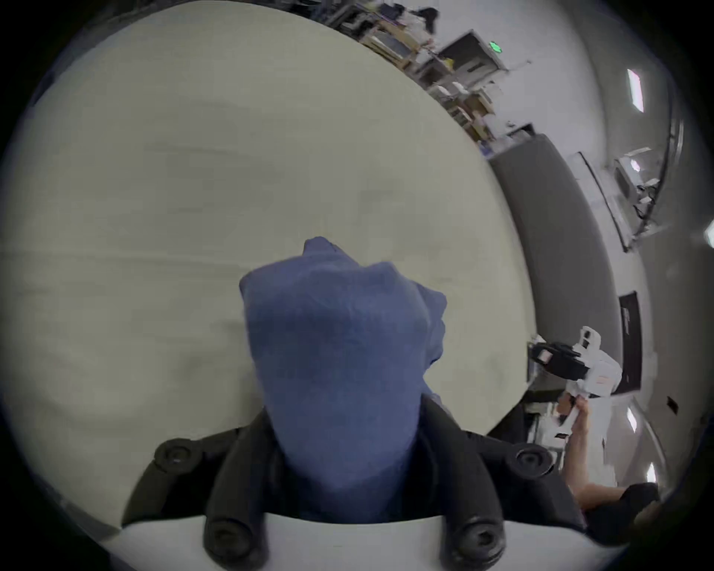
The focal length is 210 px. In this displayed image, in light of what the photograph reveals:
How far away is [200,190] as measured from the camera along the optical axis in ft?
0.457

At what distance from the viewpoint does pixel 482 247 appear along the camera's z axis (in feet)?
1.570

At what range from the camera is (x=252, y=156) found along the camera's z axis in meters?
0.174

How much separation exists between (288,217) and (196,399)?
0.175m

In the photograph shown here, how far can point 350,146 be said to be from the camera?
0.265 meters

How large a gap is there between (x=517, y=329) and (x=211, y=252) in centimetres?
80.0

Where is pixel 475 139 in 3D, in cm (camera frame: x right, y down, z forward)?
(291.1, -363.6, 386.7)

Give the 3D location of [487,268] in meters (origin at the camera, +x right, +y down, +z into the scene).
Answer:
(0.329, -0.044, 0.468)

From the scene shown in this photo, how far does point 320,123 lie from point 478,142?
19.737ft

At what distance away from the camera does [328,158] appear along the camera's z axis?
0.769ft

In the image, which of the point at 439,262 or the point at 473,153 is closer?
the point at 439,262

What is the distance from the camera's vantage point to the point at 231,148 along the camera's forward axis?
16.1 cm

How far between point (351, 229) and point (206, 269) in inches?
6.01

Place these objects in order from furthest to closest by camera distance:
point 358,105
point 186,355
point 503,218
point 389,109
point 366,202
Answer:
point 503,218 → point 389,109 → point 358,105 → point 366,202 → point 186,355

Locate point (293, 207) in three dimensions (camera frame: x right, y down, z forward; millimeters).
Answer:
(-62, -78, 192)

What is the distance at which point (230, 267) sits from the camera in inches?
5.84

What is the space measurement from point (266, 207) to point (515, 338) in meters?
0.736

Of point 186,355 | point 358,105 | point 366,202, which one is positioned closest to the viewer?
point 186,355

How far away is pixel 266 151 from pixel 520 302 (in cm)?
89.8

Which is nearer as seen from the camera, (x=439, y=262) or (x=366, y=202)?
(x=366, y=202)

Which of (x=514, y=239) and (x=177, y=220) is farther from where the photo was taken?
(x=514, y=239)

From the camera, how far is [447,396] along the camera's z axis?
0.887 ft

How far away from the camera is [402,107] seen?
0.445 meters
